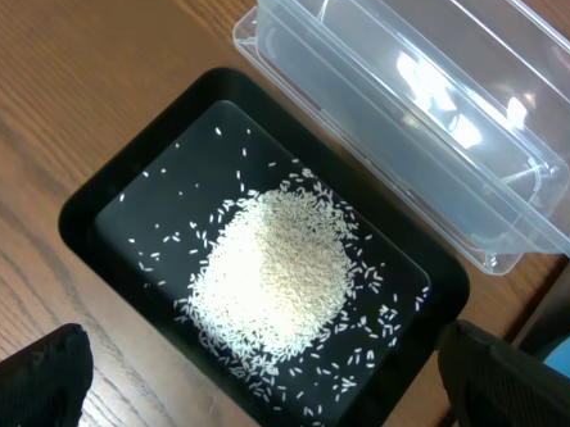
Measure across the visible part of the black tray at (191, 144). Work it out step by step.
Actual size: about 28.4 cm
Edge pixels: (133, 138), (407, 387)
Size in the image = sqrt((407 - 133)^2 + (387 - 138)^2) = 370 px
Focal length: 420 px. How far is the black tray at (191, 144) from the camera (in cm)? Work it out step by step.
Depth = focal length * actual size / size in the image = 420 * 28.4 / 370 = 32.2 cm
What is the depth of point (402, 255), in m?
0.357
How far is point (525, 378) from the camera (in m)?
0.067
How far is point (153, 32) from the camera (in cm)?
38.1
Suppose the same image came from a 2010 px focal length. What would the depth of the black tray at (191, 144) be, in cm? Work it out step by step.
Depth = focal length * actual size / size in the image = 2010 * 28.4 / 370 = 154.3 cm
